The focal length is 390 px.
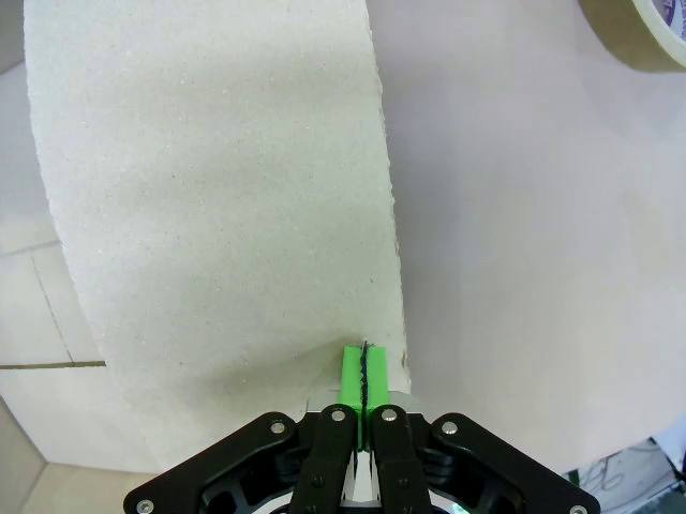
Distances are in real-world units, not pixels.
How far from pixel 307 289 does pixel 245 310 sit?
2.2 cm

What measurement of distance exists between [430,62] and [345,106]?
10.5 cm

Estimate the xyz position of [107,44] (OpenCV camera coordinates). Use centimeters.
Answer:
(-7.2, -6.7, 8.9)

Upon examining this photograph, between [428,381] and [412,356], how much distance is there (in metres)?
0.026

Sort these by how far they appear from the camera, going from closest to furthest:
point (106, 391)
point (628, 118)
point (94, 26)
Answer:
point (94, 26)
point (628, 118)
point (106, 391)

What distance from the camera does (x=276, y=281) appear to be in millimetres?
128

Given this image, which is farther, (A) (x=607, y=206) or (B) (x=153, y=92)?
(A) (x=607, y=206)

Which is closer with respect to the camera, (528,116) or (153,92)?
(153,92)

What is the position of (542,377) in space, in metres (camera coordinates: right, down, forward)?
(0.152, 0.086, 0.263)

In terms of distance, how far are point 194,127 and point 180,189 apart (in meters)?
0.019

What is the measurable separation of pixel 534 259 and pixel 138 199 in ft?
0.724

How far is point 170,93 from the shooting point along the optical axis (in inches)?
3.93

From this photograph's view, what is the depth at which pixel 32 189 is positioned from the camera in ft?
0.633

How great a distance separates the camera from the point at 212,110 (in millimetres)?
105

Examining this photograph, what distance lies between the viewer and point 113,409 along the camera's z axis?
0.255 m

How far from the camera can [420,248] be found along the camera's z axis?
22.2 cm

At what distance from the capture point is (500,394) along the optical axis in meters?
0.266

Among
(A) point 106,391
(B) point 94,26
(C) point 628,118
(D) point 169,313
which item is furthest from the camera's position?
(A) point 106,391

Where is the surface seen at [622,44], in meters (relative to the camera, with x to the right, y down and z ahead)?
(0.171, -0.136, 0.166)

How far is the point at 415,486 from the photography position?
2.90 inches

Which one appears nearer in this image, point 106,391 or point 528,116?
point 528,116

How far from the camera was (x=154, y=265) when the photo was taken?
0.118 metres

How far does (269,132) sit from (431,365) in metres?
0.195
